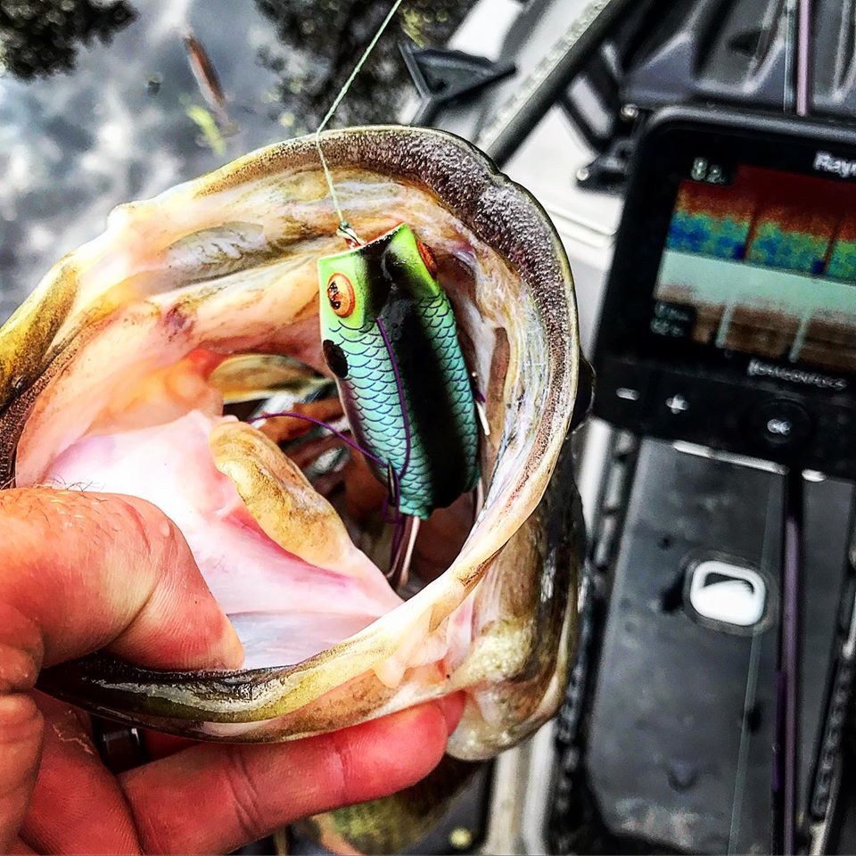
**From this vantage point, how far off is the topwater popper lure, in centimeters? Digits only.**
25.6

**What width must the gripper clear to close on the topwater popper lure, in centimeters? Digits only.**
2.4

